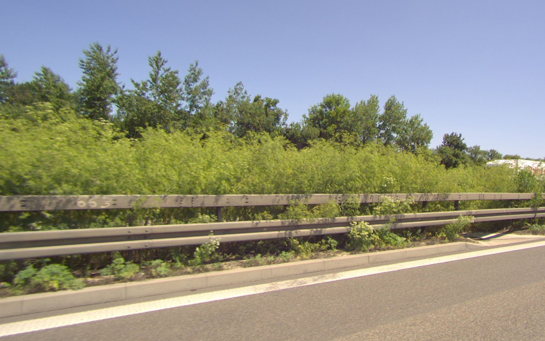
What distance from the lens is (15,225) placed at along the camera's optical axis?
4.42 meters

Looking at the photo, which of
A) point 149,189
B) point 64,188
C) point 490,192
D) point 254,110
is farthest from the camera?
point 254,110

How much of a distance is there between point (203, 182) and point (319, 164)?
7.31 feet

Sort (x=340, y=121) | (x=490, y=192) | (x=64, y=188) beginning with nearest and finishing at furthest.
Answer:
(x=64, y=188), (x=490, y=192), (x=340, y=121)

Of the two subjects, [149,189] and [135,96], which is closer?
[149,189]

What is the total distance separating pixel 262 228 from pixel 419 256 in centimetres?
316

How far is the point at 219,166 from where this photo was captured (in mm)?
6093

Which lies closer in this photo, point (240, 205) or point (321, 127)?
point (240, 205)

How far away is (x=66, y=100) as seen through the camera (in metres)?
27.5

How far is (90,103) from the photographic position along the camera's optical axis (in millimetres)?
28341

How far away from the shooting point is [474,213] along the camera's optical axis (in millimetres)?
8637

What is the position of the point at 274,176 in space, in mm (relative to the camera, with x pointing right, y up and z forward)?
(35, -102, 6249)

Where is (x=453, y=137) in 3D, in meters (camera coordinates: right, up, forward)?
(28.93, 5.03, 51.66)

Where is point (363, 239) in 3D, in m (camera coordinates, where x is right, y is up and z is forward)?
(1.81, -1.32, 6.47)

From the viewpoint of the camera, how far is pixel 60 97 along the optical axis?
27.6 meters

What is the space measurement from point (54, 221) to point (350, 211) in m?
4.88

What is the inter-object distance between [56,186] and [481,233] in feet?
34.0

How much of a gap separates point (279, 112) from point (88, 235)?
3352 centimetres

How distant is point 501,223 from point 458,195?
2.89m

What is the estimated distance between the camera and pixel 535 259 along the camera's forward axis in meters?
6.14

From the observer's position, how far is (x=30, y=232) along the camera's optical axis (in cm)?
425

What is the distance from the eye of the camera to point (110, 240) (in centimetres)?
462

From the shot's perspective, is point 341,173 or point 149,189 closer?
point 149,189
